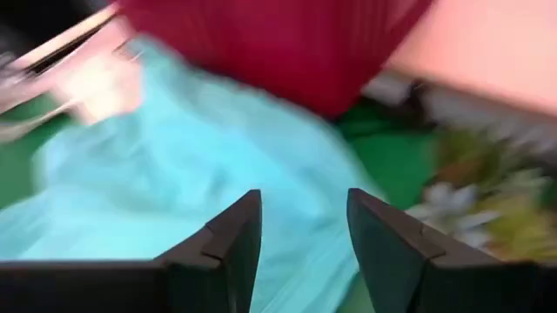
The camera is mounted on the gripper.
whats closer to the camera the surface at 34,186 or the surface at 501,123
Answer:
The surface at 501,123.
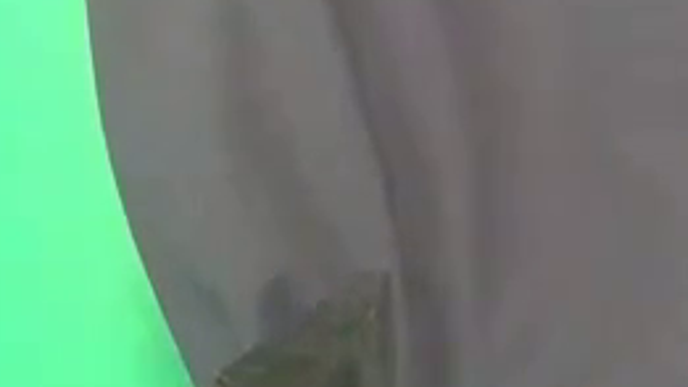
whats closer to the camera the surface at 423,69 or the surface at 27,30
Answer:
The surface at 423,69.
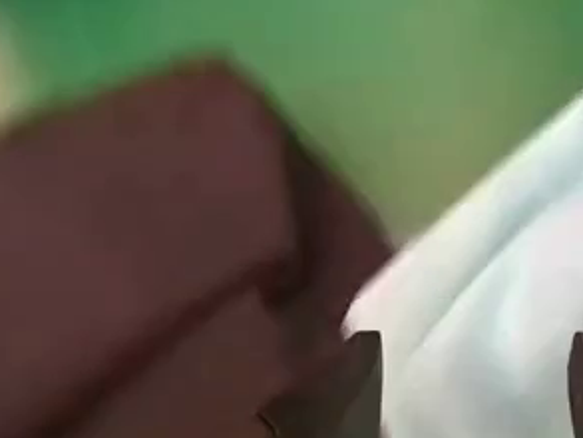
whats closer to the camera the surface at 197,263 or the surface at 34,62
Answer:
The surface at 197,263.
